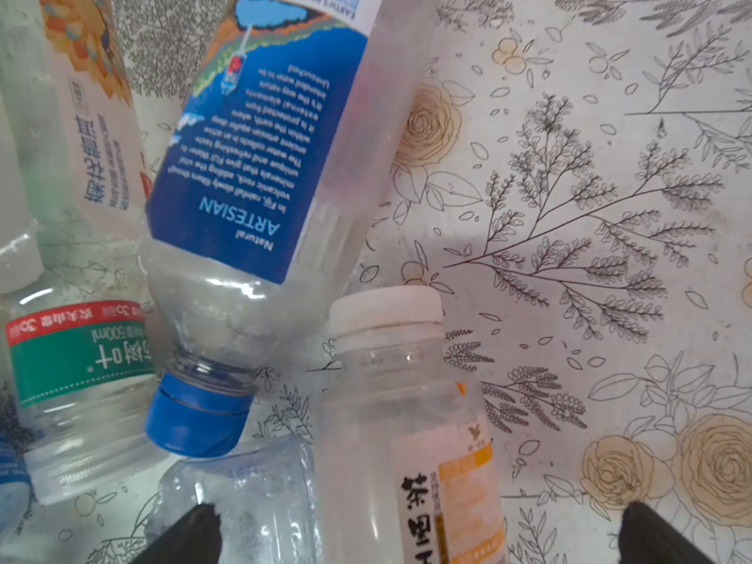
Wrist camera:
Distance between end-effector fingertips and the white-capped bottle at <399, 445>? 0.9 inches
